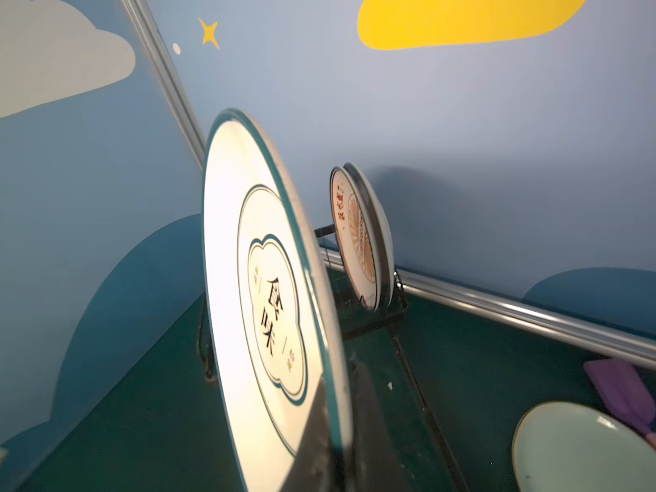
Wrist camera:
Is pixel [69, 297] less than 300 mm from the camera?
no
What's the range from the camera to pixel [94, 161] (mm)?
566 mm
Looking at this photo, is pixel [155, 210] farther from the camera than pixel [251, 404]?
yes
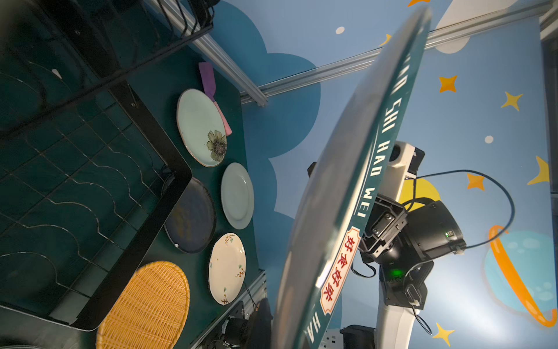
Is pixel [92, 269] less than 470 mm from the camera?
yes
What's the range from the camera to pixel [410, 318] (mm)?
328 mm
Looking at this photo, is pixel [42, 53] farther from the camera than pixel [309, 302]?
yes
